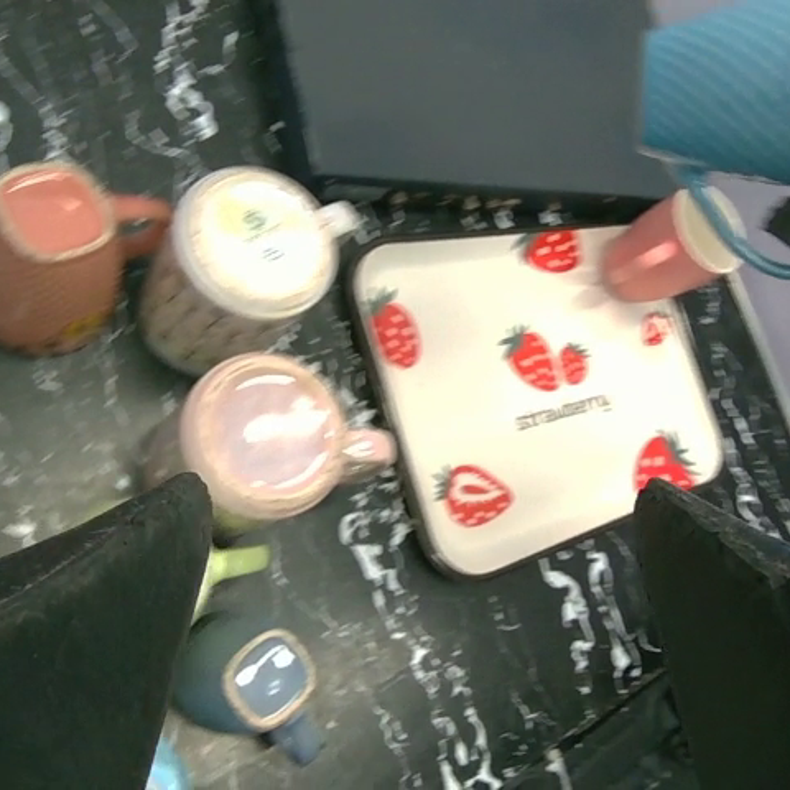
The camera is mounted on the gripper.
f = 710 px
1. Should a rope on the brown mug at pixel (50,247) be pulled leftwards to centre it in the frame?
no
2. Suppose another picture is butted against this photo's left edge. Is the brown mug nearer that shared border than the opposite edge?
yes
